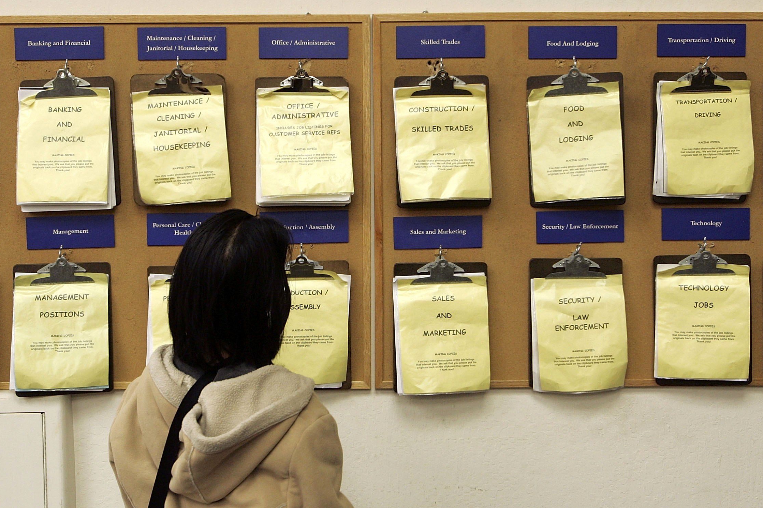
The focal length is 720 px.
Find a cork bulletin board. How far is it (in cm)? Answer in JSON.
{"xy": [128, 216], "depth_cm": 177.2}
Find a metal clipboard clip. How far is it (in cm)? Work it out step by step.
Pixel: (704, 263)
Edge pixels: (679, 263), (728, 263)
Span in pixels = 728 - 679 = 49 px
Physical span: about 12.0 cm
Depth = focal length * physical span / span in pixels = 720 * 12.0 / 49 = 176.3 cm
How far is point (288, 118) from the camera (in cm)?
175.3
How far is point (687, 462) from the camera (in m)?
1.82
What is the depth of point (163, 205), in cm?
175.9
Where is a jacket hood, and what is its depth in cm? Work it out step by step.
Pixel: (222, 424)
Edge pixels: (148, 449), (312, 389)
Span in pixels = sqrt((312 - 148)^2 + (449 - 389)^2) = 175 px
Physical span: about 28.6 cm
Depth = focal length * physical span / span in pixels = 720 * 28.6 / 175 = 117.7 cm
